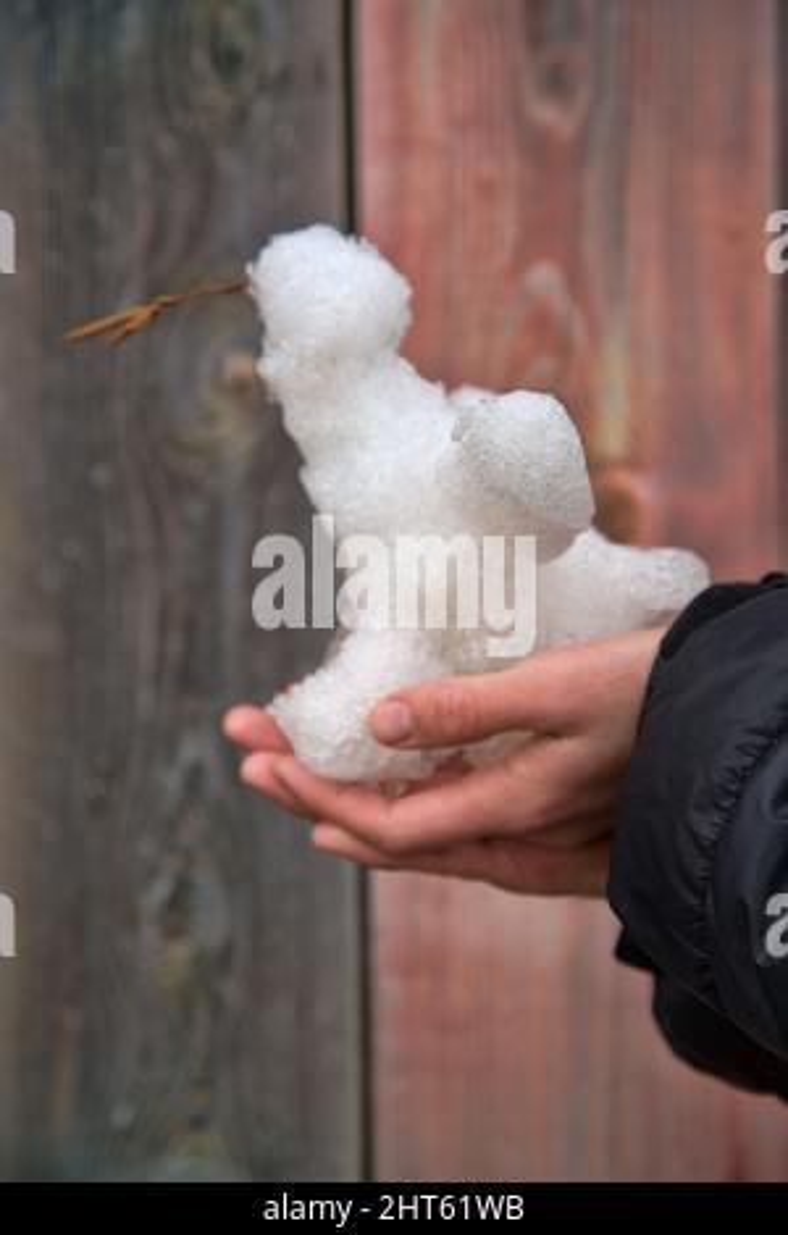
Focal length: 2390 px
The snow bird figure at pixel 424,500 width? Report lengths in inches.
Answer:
Looks like 5.9 in.
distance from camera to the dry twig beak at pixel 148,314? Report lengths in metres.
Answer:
Roughly 0.856 m from the viewpoint.
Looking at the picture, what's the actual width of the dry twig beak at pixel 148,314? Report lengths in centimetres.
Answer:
0.7 cm, roughly.
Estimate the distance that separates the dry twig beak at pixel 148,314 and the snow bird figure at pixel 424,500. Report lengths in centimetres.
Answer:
Estimated: 11.9 cm.
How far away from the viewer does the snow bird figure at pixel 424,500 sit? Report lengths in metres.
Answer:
It's 0.856 m away.
